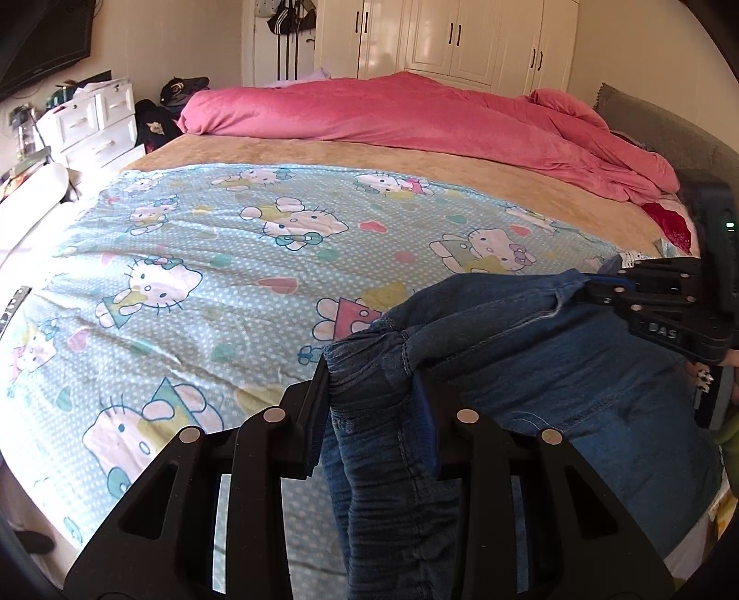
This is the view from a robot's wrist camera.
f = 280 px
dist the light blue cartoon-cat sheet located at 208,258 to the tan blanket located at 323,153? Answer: roughly 36 centimetres
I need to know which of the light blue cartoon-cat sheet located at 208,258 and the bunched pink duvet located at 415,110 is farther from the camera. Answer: the bunched pink duvet
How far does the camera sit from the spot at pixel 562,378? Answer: roughly 15 centimetres
